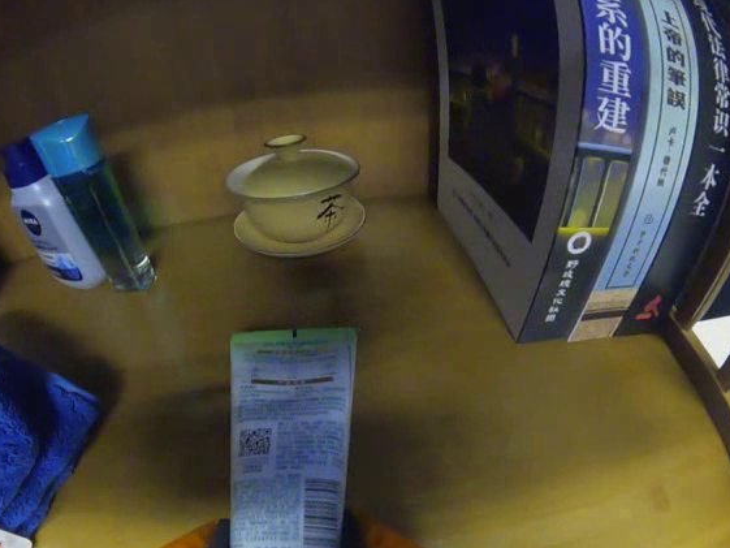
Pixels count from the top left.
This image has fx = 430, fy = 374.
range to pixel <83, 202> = 23.6 cm
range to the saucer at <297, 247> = 33.2 cm
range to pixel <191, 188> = 36.8 cm
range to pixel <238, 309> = 29.2 cm
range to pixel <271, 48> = 29.7 cm
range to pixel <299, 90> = 32.7 cm
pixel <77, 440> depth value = 17.7 cm
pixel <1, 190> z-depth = 31.1 cm
